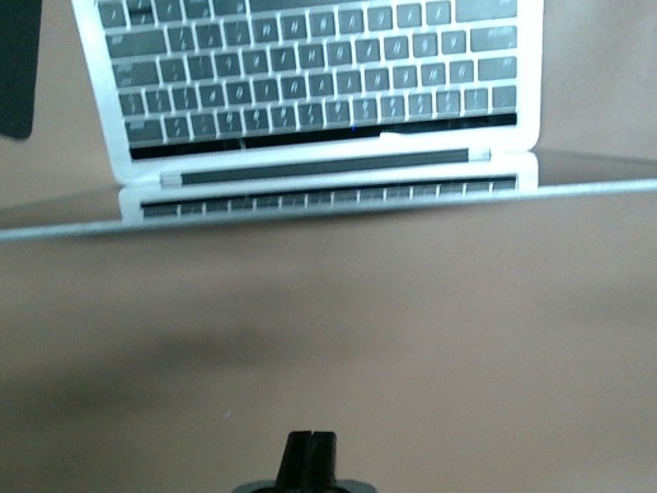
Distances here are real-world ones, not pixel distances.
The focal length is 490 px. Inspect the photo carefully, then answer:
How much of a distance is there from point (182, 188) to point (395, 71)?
6.73 inches

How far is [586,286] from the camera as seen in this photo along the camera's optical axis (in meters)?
0.372

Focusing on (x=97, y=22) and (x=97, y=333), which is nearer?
(x=97, y=22)

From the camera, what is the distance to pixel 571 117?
0.341m

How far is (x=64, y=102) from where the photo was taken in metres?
0.357

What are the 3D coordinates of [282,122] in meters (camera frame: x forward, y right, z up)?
(0.346, -0.031, 0.085)

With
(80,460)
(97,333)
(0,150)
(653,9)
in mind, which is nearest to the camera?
(653,9)

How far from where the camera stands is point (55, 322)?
405 millimetres

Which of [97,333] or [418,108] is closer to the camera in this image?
[418,108]

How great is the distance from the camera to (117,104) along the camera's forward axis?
1.147ft

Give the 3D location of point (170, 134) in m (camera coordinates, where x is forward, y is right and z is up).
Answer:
(0.353, -0.110, 0.078)

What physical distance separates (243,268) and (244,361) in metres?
0.081

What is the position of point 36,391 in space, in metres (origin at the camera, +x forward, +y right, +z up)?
(0.423, -0.253, -0.126)

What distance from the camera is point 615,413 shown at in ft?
1.315

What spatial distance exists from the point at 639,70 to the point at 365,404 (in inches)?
12.60

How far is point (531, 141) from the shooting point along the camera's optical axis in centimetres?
34.2

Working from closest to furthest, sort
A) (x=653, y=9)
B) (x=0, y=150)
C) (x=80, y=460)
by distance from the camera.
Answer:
(x=653, y=9)
(x=0, y=150)
(x=80, y=460)

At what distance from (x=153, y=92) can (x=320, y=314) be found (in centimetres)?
20.1

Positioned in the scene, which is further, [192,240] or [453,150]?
[192,240]

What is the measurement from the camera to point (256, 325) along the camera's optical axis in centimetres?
39.6

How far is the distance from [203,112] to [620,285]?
0.336 metres

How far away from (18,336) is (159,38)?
26.7 centimetres

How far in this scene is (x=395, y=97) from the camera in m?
0.338
